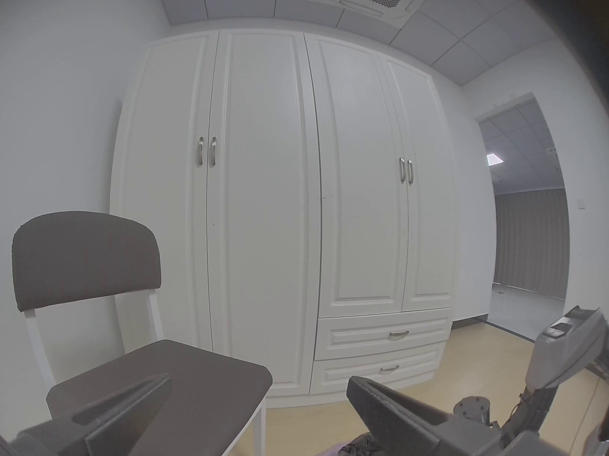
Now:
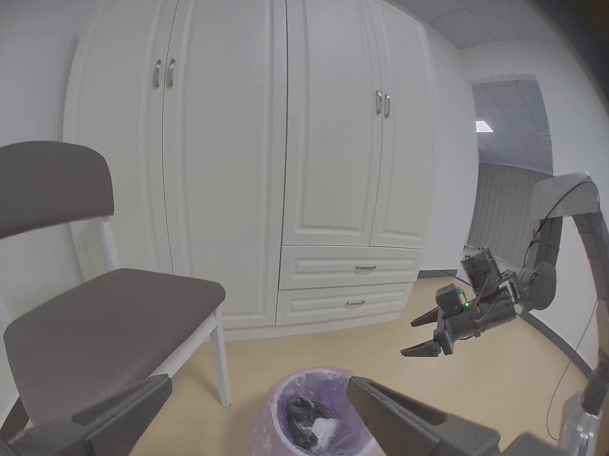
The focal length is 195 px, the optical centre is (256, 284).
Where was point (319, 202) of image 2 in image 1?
[353, 275]
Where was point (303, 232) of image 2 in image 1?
[338, 305]
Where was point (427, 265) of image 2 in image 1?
[458, 317]
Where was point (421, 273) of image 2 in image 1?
[453, 327]
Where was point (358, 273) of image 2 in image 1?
[391, 340]
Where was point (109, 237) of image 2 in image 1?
[154, 309]
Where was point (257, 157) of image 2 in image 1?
[294, 236]
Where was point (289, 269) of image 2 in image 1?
[324, 340]
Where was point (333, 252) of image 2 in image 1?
[367, 321]
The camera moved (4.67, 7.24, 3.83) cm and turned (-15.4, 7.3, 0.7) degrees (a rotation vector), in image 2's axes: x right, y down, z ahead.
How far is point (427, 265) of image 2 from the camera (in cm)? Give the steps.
Match in image 1: (458, 317)
Lens distortion: too large to triangulate
Estimated depth: about 159.3 cm
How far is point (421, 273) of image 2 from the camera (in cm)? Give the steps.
Match in image 1: (453, 327)
Lens distortion: too large to triangulate
Estimated depth: about 162.7 cm
